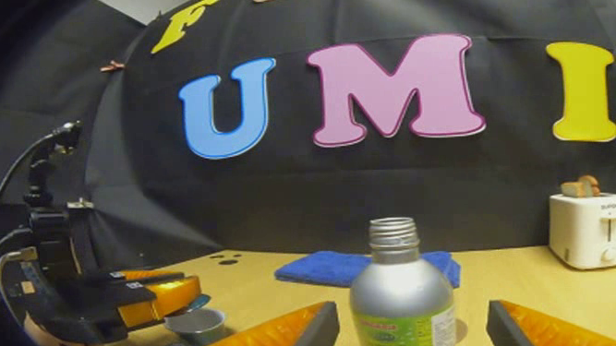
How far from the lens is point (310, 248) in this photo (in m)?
0.734

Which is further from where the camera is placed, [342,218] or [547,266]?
[342,218]

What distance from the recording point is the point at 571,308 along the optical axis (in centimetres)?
22.8

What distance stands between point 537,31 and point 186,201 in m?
1.066

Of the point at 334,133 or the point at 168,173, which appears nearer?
the point at 334,133

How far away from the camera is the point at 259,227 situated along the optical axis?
2.580 feet

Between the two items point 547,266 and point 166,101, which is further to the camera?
point 166,101

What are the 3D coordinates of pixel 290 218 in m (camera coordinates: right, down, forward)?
(-0.045, 0.123, 0.745)

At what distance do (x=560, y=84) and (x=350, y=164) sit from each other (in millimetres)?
518

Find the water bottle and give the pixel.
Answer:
(404,321)

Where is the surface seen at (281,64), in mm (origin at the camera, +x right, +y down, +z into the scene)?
(-84, -308, 721)

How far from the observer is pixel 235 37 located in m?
0.785

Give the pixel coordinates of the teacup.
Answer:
[195,324]

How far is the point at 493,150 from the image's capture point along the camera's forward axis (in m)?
0.542

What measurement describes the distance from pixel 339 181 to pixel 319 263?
0.700 feet

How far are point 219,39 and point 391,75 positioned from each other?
0.545 metres

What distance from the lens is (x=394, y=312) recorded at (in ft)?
0.459

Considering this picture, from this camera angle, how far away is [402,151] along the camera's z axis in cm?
62.0

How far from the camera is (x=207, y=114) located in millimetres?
819
